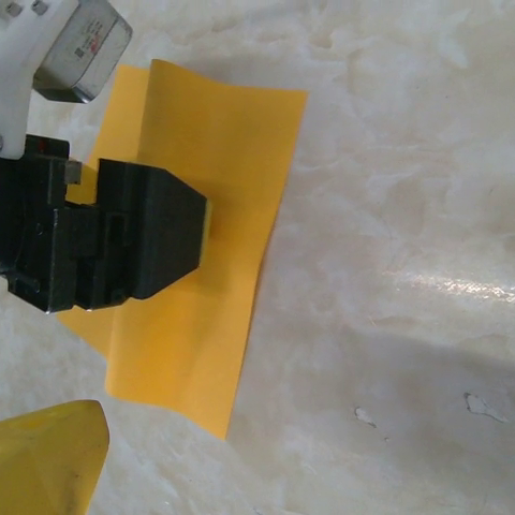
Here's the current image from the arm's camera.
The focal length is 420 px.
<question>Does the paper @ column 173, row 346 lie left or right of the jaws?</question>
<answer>left</answer>
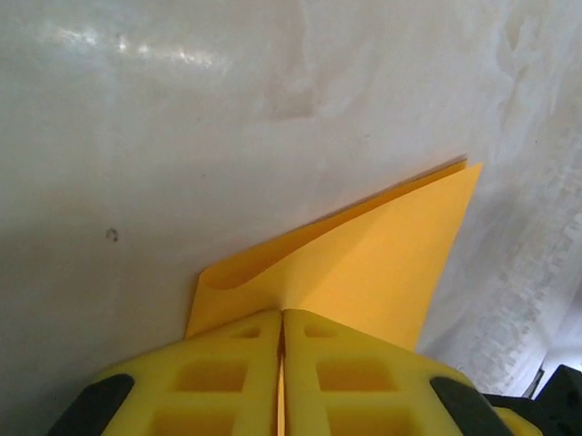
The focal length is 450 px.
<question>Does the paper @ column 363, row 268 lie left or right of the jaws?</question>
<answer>right</answer>
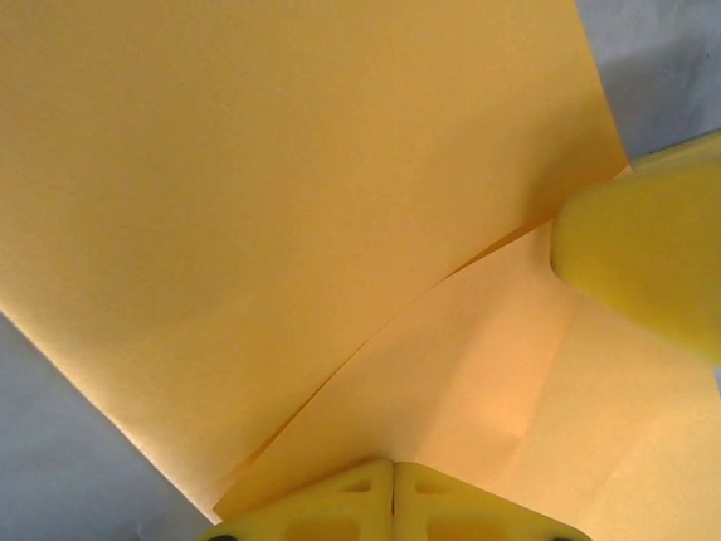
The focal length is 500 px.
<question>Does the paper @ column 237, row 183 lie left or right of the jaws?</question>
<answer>left</answer>
